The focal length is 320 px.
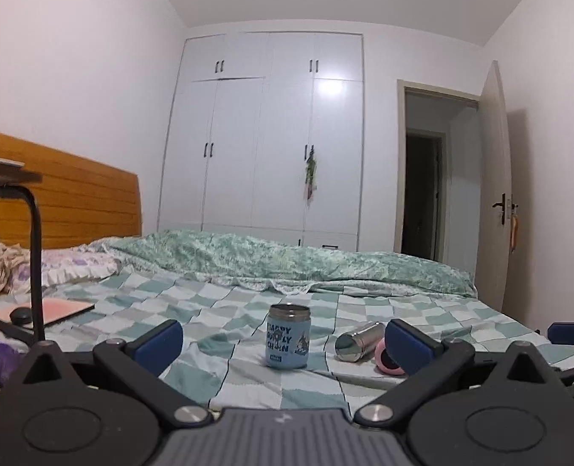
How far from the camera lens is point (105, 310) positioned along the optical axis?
0.757m

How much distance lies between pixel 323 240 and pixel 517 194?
5.511ft

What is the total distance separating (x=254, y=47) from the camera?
2.590 m

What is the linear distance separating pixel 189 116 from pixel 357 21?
1.830 m

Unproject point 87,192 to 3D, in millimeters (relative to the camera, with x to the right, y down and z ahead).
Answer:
(-1182, -251, 1611)

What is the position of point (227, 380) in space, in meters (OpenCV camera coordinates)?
(-0.095, 0.236, 0.463)

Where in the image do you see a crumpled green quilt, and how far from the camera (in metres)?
[286,257], 1.458 metres

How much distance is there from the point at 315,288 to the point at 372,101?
191.6cm

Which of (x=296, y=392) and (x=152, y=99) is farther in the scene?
(x=152, y=99)

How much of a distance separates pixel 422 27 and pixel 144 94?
101.97 inches

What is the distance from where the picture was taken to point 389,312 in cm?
100.5

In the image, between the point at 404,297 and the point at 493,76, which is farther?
the point at 493,76

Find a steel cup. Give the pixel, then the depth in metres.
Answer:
[357, 340], 0.594 metres

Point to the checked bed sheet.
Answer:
(218, 300)

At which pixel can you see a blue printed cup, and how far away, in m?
(287, 336), 0.541 m

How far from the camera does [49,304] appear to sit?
0.687m

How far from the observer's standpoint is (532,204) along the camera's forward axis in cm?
182.7

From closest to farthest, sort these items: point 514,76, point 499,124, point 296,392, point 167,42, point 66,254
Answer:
point 296,392 < point 66,254 < point 499,124 < point 514,76 < point 167,42

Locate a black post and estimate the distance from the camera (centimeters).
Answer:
(36, 257), 32.9 centimeters

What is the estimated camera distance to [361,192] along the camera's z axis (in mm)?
2487

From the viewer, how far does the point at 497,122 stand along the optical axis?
1789 millimetres

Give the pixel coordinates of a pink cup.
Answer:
[388, 358]

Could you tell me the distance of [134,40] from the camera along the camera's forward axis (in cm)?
190.7
